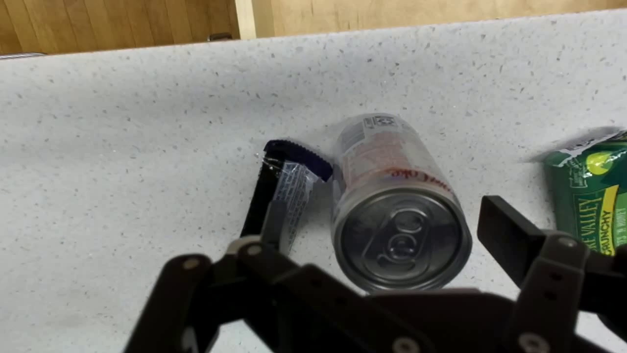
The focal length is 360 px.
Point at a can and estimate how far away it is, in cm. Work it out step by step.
Pixel: (399, 203)
Edge pixels: (333, 204), (457, 198)
Apparent size = √((457 − 333)² + (204 − 198)²) = 124 px
True size ≈ 5.0 cm
Depth = focal length × true size ÷ apparent size = 360 × 5.0 ÷ 124 = 14.5 cm
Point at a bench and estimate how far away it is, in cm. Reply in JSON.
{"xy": [147, 123], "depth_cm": 23.7}
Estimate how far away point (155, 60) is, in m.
0.219
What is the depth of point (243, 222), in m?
0.246
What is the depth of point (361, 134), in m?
0.193
